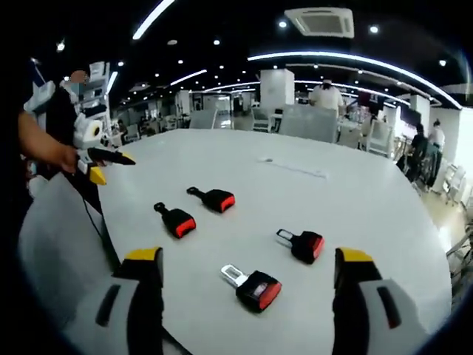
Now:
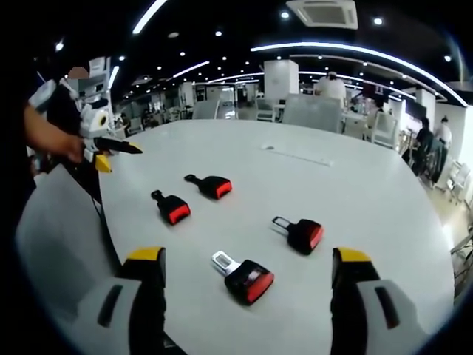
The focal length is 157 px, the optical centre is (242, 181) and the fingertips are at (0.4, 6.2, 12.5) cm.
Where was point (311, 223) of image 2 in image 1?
[313, 235]
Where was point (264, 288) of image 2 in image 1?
[273, 297]
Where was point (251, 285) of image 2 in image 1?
[261, 295]
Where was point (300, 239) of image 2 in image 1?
[303, 250]
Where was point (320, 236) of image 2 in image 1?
[321, 246]
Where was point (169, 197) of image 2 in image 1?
[174, 211]
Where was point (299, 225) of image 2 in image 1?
[302, 237]
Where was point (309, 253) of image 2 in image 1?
[312, 262]
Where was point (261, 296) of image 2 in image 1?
[270, 305]
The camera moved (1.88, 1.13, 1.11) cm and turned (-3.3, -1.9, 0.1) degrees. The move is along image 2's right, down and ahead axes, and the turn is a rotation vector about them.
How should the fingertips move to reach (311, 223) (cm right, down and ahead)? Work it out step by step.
Same point in image 1: (313, 235)
Lens distortion: too large to triangulate
Depth ≈ 22.4 cm
Right of the camera ≈ 10.9 cm
Down from the camera ≈ 6.7 cm
Offset = (right, down, depth) − fingertips = (10.9, 6.7, 22.4) − (0.4, 6.2, 12.5) = (10.5, 0.5, 9.9) cm
Would closing now pinch that exact spot? no
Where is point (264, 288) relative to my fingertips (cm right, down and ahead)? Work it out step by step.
Same point in image 1: (273, 297)
Lens distortion: too large to triangulate
Depth ≈ 15.3 cm
Right of the camera ≈ 2.6 cm
Down from the camera ≈ 12.8 cm
Offset = (right, down, depth) − fingertips = (2.6, 12.8, 15.3) − (0.4, 6.2, 12.5) = (2.2, 6.6, 2.8) cm
Would closing now pinch that exact spot? no
